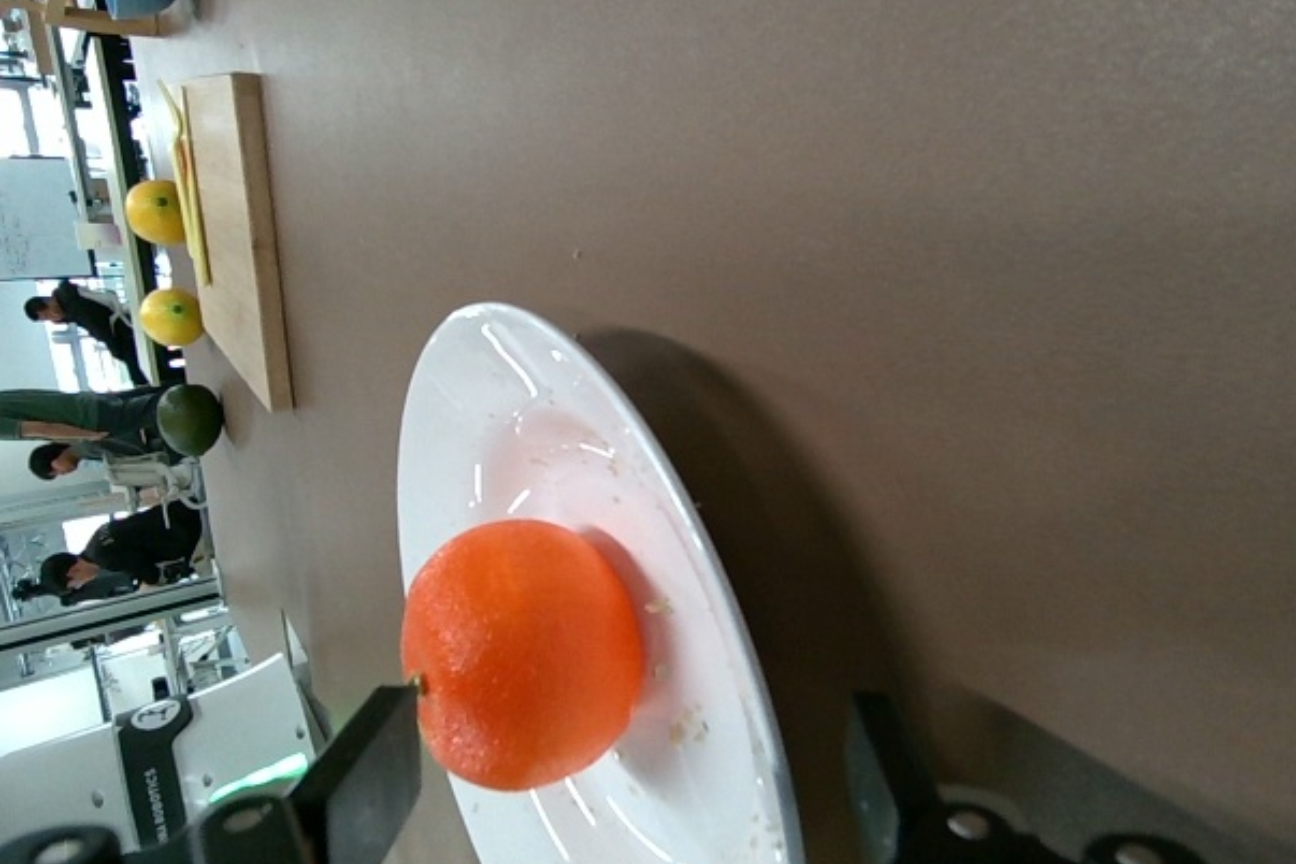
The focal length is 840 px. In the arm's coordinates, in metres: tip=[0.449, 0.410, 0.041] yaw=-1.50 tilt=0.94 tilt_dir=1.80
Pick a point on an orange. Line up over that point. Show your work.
Orange: pixel (523, 648)
Going straight down, the gripper lands at: (806, 645)
Gap right in the picture ≈ -0.056 m
Gap up in the picture ≈ -0.010 m
Picture right, in the arm's axes = (cos(yaw), sin(yaw)) = (cos(-1.50), sin(-1.50)) = (0.071, -0.997)
Picture up, in the arm's axes = (-sin(yaw), cos(yaw)) = (0.997, 0.071)
Move = gap right × picture right + gap up × picture up = -0.056 × (0.071, -0.997) + (-0.010) × (0.997, 0.071) = (-0.014, 0.055) m
Target = tip + move = (0.449, 0.410) + (-0.014, 0.055) = (0.435, 0.465) m
Length of the move = √((-0.014)² + 0.055²) = 0.057 m
Already lined up (within 0.02 m)? 0.057 ≥ 0.02, so no
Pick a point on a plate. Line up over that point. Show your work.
Plate: pixel (675, 832)
Going straight down, the gripper lands at: (806, 645)
Gap right in the picture ≈ -0.043 m
Gap up in the picture ≈ -0.076 m
Picture right, in the arm's axes = (cos(yaw), sin(yaw)) = (cos(-1.50), sin(-1.50)) = (0.071, -0.997)
Picture up, in the arm's axes = (-sin(yaw), cos(yaw)) = (0.997, 0.071)
Move = gap right × picture right + gap up × picture up = -0.043 × (0.071, -0.997) + (-0.076) × (0.997, 0.071) = (-0.079, 0.037) m
Target = tip + move = (0.449, 0.410) + (-0.079, 0.037) = (0.370, 0.447) m
Length of the move = √((-0.079)² + 0.037²) = 0.087 m
Already lined up (within 0.02 m)? 0.087 ≥ 0.02, so no
